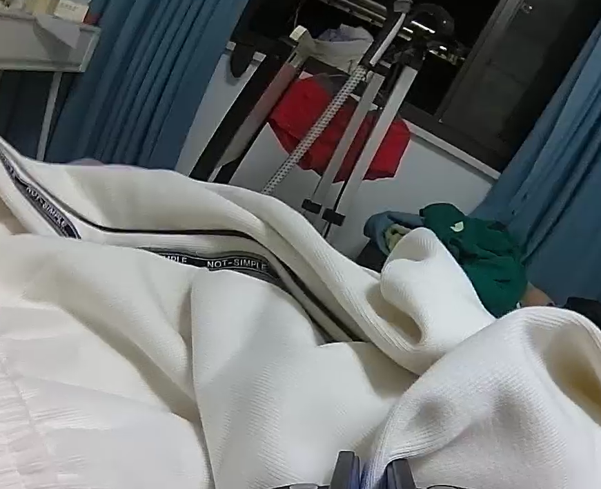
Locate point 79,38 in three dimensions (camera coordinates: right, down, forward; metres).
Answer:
(-0.746, -0.706, 1.514)

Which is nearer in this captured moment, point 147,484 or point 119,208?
point 147,484

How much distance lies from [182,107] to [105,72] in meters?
0.334

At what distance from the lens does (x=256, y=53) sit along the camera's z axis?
1789 millimetres

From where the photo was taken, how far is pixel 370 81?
126.3 centimetres

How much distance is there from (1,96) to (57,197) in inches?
69.96

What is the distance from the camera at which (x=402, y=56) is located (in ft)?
3.859

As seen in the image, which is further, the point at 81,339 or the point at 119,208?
the point at 119,208

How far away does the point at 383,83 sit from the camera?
1.253m

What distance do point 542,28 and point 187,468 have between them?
205.7 centimetres

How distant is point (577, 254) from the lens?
176.4 cm

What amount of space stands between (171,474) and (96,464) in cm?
3.4

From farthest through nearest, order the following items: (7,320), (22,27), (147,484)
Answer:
(22,27) → (7,320) → (147,484)

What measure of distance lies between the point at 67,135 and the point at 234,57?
0.673m

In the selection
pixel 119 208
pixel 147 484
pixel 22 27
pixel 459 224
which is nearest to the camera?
pixel 147 484

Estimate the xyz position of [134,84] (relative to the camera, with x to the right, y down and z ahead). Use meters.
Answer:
(-0.604, -0.590, 1.745)

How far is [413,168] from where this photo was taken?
1.817m

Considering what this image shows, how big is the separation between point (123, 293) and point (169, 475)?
116 millimetres

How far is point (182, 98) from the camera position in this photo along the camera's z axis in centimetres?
176.1

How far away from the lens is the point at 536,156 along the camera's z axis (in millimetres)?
1667

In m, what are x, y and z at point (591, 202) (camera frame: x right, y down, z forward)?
(1.064, -0.195, 1.704)

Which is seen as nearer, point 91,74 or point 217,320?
point 217,320

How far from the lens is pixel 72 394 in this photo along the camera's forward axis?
8.09 inches
